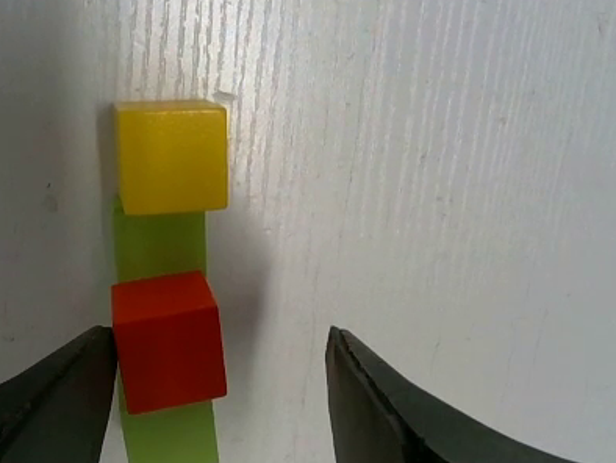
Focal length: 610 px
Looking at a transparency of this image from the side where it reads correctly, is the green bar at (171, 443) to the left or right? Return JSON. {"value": "left"}
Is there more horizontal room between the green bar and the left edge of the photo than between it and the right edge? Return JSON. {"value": "no"}
